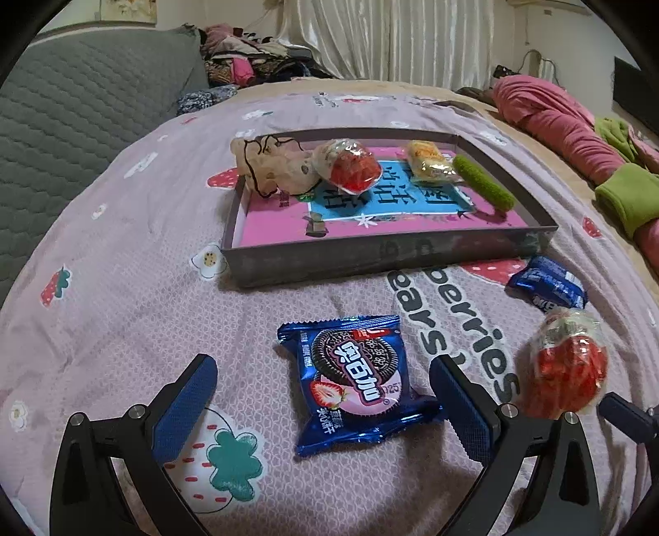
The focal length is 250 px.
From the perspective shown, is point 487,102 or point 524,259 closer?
point 524,259

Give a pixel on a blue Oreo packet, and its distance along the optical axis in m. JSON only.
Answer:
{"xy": [354, 379], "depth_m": 0.106}

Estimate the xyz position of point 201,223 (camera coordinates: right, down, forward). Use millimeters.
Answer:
(-118, -56, 218)

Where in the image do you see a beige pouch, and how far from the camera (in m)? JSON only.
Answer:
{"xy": [272, 169], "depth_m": 0.207}

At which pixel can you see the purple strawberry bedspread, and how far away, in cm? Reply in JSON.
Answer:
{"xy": [124, 264], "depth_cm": 17.9}

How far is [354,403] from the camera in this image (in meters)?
0.096

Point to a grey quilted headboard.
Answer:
(62,116)

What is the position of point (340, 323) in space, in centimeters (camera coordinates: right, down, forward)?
(0.8, 2.1, 13.4)

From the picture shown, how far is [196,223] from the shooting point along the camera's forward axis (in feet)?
0.714

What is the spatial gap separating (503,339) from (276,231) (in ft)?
0.621

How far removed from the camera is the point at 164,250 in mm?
192

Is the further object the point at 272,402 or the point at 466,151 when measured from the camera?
the point at 466,151

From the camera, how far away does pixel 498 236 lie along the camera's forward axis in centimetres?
17.0

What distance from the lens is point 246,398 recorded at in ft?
0.388

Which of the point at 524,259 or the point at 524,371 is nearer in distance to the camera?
the point at 524,371

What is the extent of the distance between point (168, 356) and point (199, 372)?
5.3 centimetres

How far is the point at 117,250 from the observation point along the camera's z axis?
0.632 ft

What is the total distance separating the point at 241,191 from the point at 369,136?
0.686 feet

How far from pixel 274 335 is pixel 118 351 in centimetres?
11.2

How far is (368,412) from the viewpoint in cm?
9.4

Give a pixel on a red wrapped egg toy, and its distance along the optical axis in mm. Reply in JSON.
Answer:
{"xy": [350, 169], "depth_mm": 204}

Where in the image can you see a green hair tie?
(484,188)

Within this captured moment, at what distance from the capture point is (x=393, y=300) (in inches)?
6.46
